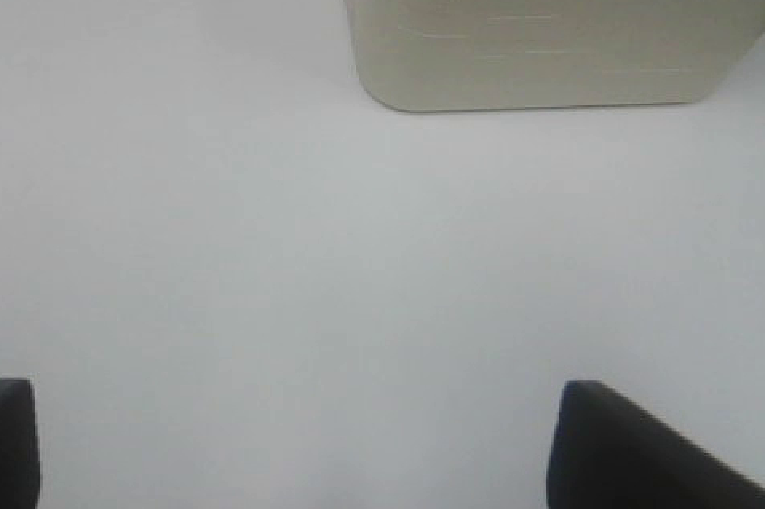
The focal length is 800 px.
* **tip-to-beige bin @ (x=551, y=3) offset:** right by 12.5 centimeters, up by 3.7 centimeters, forward by 28.4 centimeters
